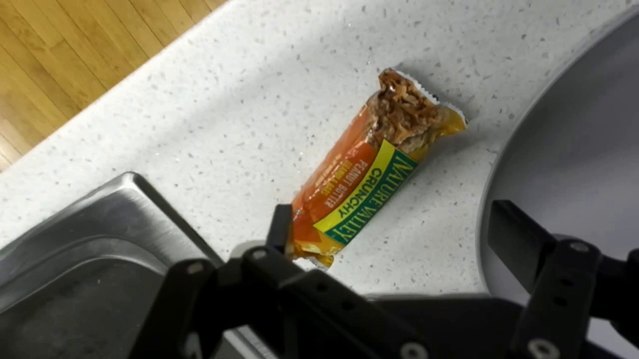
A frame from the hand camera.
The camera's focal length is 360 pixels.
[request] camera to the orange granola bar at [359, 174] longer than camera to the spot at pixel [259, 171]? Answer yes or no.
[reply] No.
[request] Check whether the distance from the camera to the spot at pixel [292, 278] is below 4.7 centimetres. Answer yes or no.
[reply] No.
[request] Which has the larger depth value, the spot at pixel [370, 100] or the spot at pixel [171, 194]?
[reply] spot at pixel [171, 194]
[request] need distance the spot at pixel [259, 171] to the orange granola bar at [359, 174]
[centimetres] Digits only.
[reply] 6.6
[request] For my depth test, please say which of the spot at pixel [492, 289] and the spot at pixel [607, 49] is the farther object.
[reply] spot at pixel [492, 289]
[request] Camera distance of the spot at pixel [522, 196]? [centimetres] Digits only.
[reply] 21.8
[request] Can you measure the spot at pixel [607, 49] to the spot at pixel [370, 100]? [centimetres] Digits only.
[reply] 11.6
